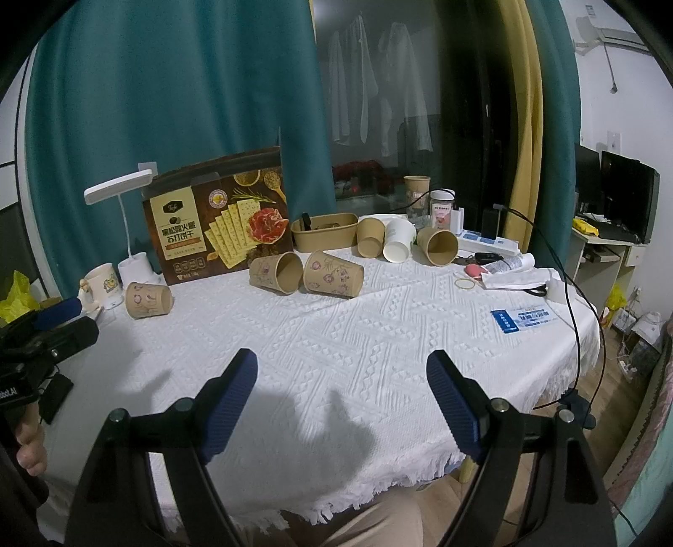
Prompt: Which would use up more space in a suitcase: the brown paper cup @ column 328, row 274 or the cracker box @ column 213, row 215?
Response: the cracker box

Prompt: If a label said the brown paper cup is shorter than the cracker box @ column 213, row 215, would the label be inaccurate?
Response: no

